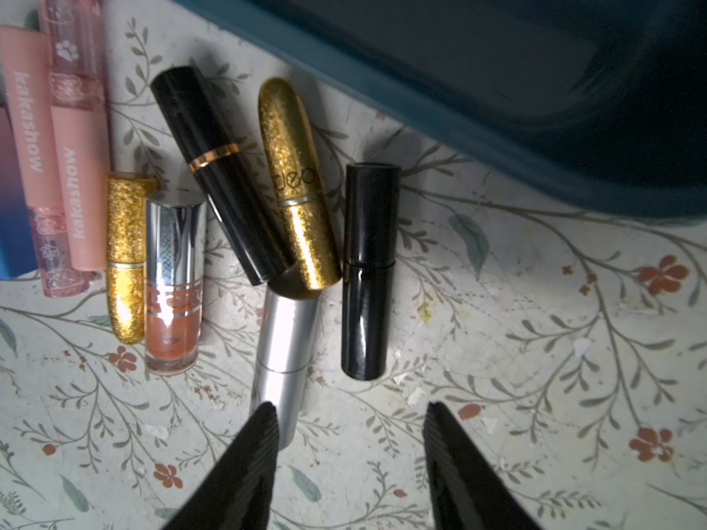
you're the gripper. is the slim gold tube located at 289,146 less than 2 inches from your fingertips? no
How far in the gripper's pointing direction does the lipstick located at 371,179 lie beyond the fingertips, in inches? 1.8 inches
To line the hand up with the lipstick located at 371,179, how far left or right, and how far up or down, in inches? right: 0.2 inches, up: 2.2 inches
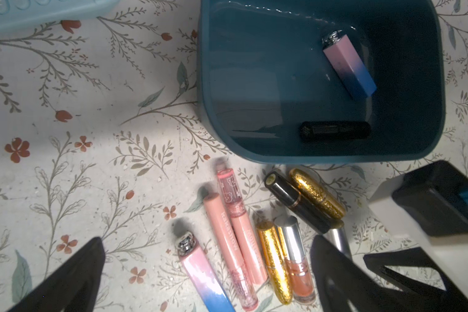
you're the gripper. is the pale pink tube located at 227,180 less than 2 inches from your fingertips? no
